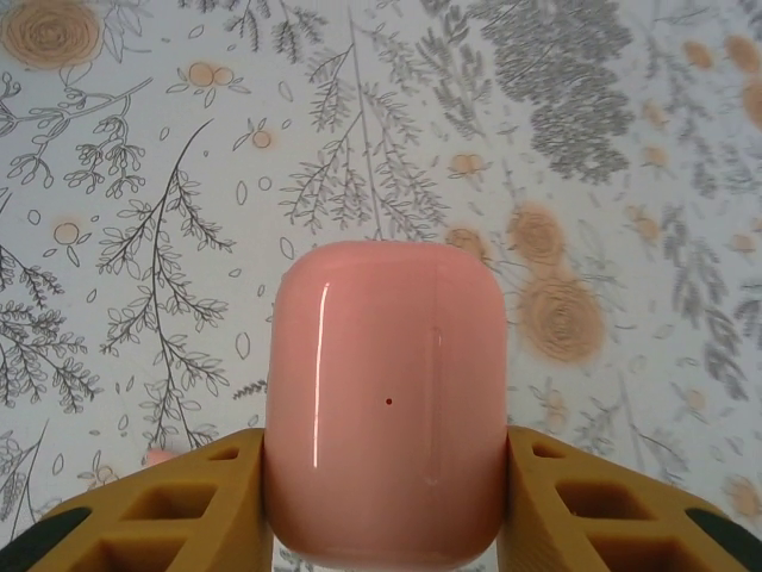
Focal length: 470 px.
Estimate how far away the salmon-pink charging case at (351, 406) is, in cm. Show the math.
True size ~ 4.4 cm
Edge pixels: (267, 406), (505, 406)
Size in the image = 505 - 267 = 238 px
Distance from the camera = focal length * true size / size in the image = 470 * 4.4 / 238 = 8.7 cm
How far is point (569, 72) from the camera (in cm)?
27.0
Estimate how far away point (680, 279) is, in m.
0.246
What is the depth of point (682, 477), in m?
0.214
